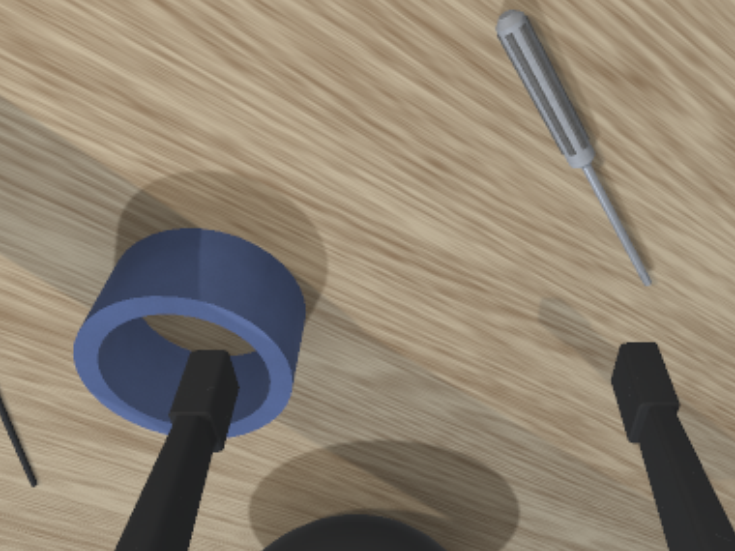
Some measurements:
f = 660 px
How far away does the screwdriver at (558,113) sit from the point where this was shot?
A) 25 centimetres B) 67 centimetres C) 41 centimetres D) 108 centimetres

A)

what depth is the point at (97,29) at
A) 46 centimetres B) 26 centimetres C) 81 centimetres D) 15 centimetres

B)

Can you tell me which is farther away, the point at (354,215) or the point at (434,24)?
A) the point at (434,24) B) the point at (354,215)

B)

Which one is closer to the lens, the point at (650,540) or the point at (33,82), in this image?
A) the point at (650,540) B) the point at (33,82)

B)

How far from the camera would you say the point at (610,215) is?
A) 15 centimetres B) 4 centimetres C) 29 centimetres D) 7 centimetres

C)

